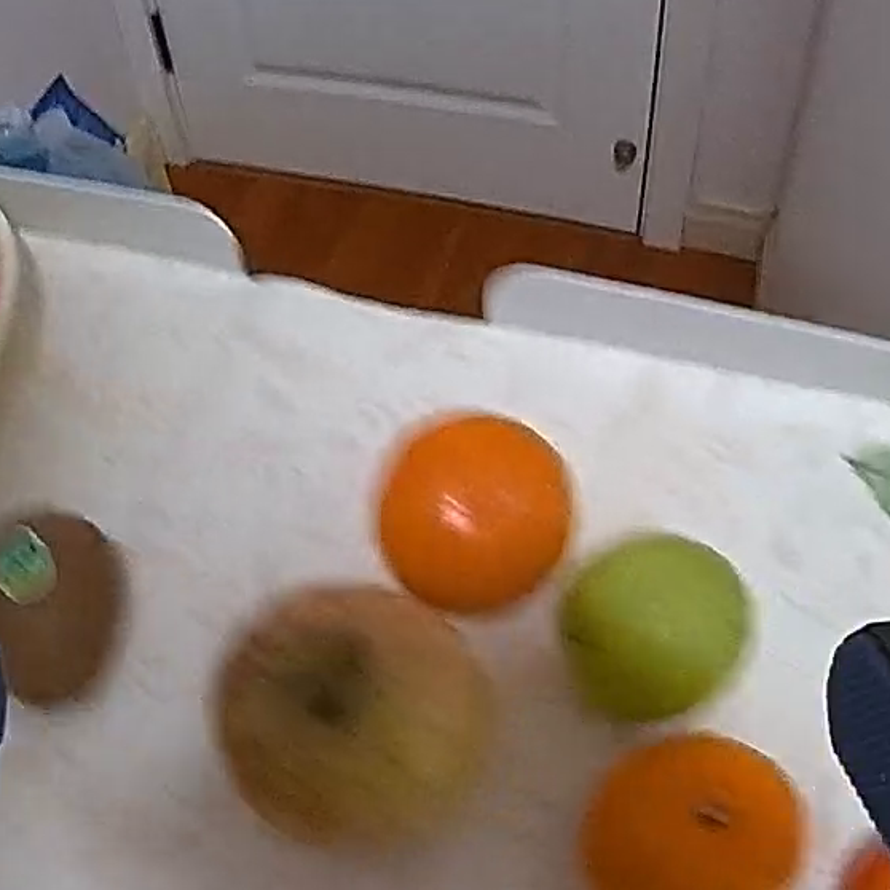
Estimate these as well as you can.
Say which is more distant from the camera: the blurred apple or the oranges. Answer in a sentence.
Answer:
Of the blurred apple and the oranges, the one farther from the camera is the oranges.
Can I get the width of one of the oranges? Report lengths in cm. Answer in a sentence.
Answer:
A grasp on one of the oranges requires a jaw opening of about 5.5 centimeters.
